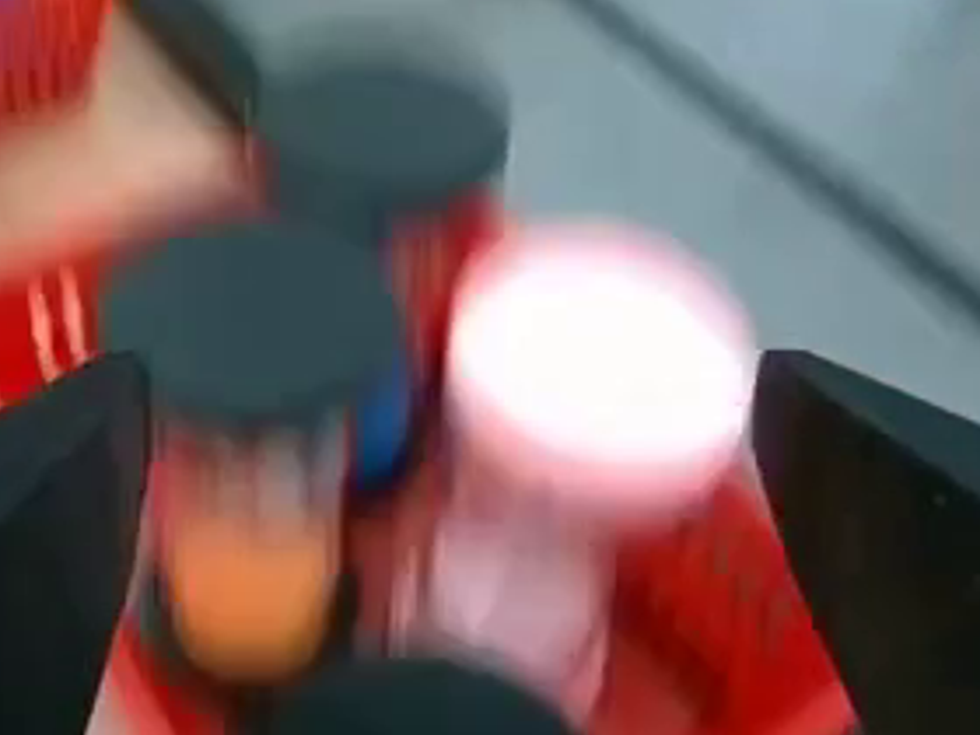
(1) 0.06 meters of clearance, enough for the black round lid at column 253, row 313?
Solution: Yes
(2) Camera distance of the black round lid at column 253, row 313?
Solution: The black round lid at column 253, row 313 sits about 15.7 centimeters away.
